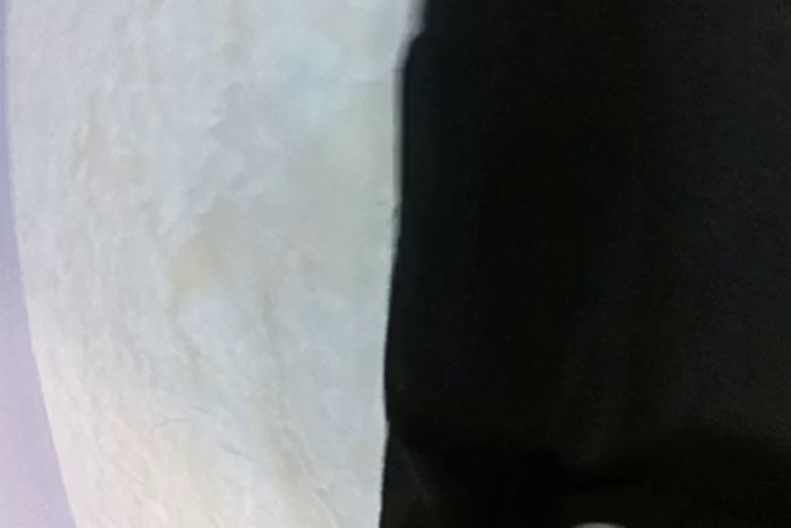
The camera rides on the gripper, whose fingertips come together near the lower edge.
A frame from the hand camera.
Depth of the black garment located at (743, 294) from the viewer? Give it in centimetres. The depth at the black garment located at (743, 294) is 9.8 centimeters.
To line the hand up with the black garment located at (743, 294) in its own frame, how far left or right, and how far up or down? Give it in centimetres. The in-plane displacement from the gripper axis to the black garment located at (743, 294) amounts to 4.3 centimeters right and 2.9 centimeters up.
